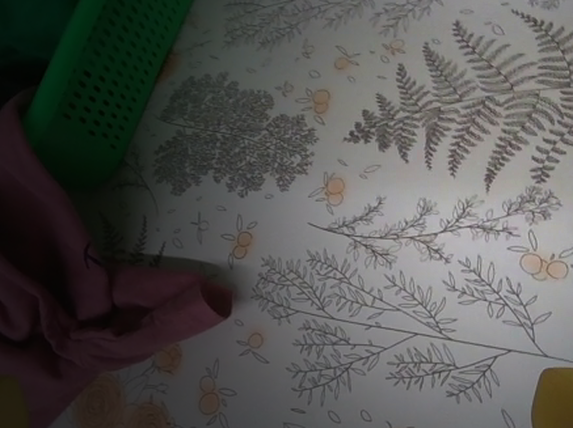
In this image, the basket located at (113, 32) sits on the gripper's left.
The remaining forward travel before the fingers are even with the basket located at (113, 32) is 26.4 cm.
